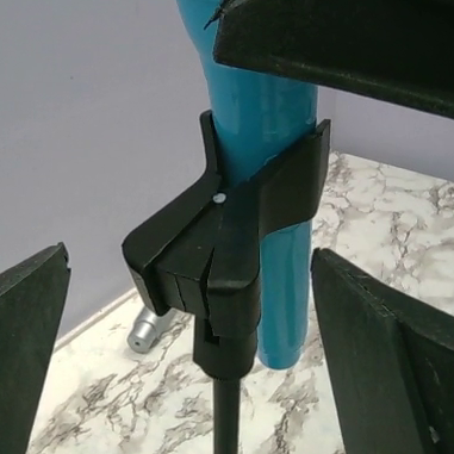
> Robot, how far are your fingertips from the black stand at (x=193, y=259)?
18 millimetres
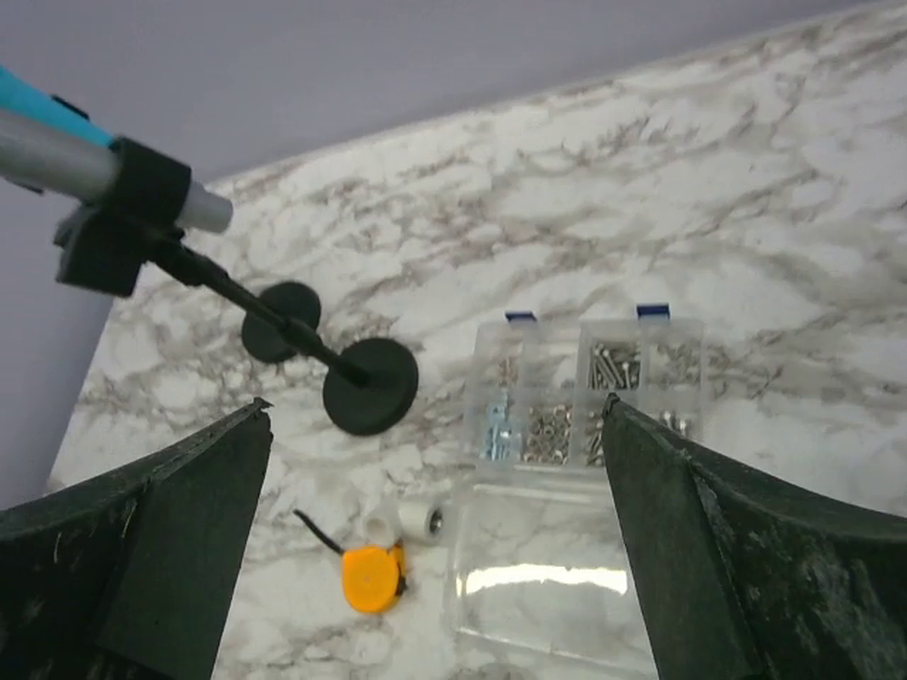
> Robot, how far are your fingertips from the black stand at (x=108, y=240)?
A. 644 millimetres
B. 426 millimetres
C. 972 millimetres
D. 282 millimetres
D.
